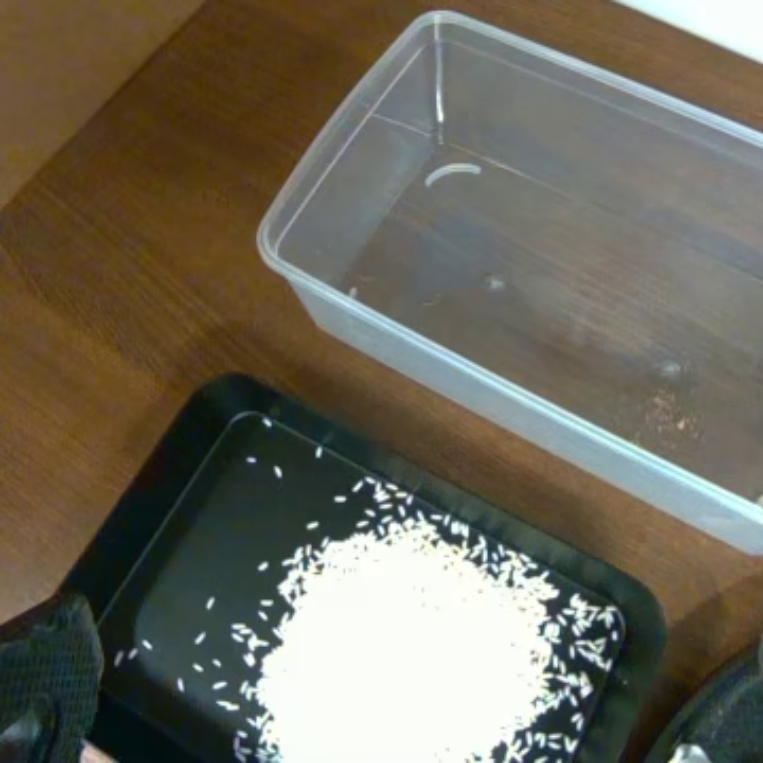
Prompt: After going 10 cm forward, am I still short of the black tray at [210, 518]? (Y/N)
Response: Y.

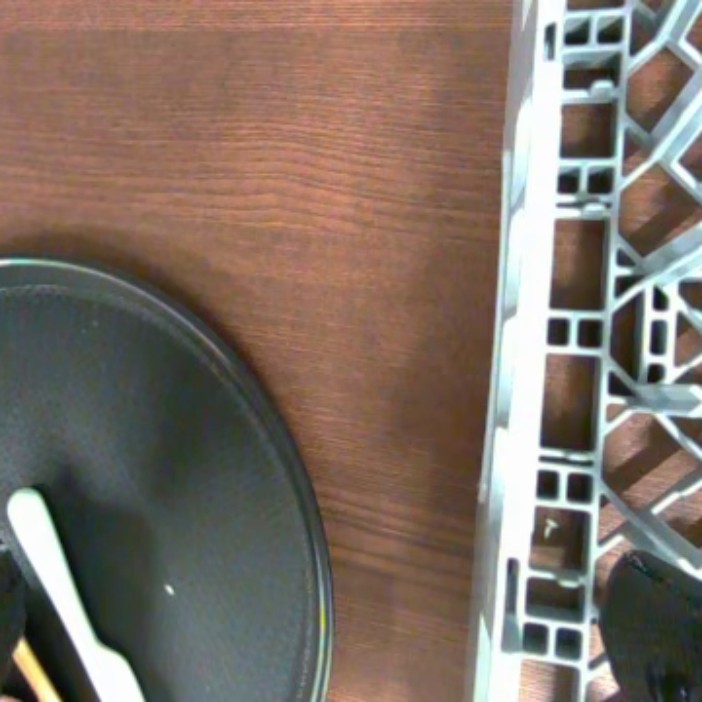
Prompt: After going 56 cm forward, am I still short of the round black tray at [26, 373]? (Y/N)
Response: N.

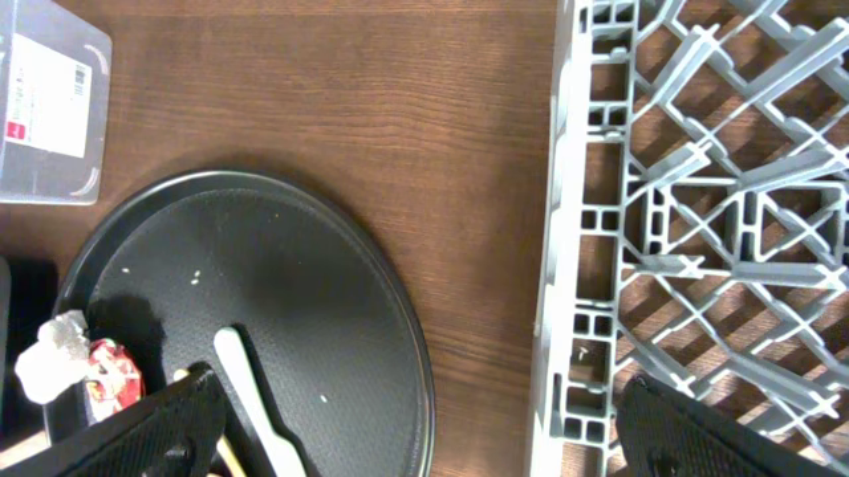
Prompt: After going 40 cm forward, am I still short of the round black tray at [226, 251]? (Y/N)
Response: N.

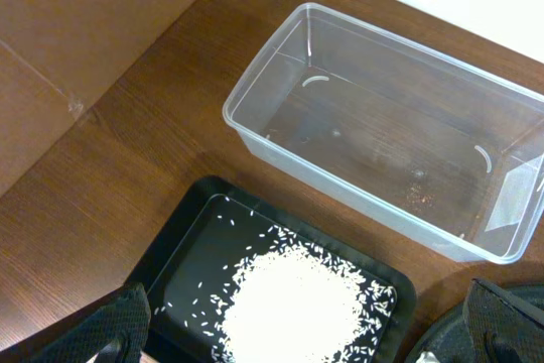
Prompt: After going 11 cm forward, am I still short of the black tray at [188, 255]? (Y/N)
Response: Y.

